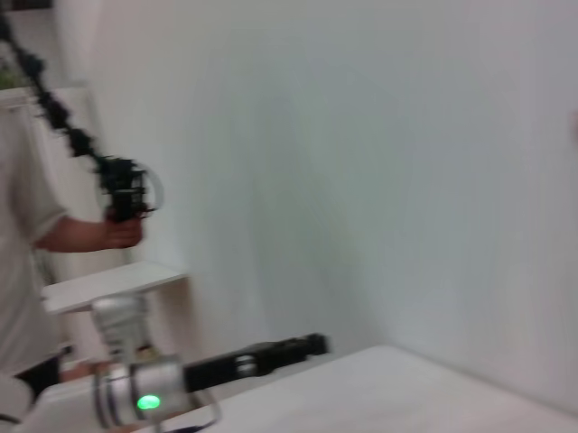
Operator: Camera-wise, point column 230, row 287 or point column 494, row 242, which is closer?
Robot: Closer: point column 494, row 242
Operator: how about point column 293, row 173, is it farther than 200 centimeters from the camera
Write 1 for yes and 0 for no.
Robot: 0
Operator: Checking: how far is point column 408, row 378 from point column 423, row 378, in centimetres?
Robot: Close to 2 centimeters.
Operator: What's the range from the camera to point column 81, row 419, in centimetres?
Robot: Depth: 58 centimeters.
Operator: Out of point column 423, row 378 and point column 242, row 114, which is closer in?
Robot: Point column 423, row 378 is closer.
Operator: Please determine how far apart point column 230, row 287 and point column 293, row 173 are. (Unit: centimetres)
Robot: Roughly 60 centimeters.
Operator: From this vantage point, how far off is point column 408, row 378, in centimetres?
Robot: It's roughly 85 centimeters from the lens.
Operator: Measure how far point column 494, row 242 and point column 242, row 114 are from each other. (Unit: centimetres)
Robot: Best guess: 77 centimeters.
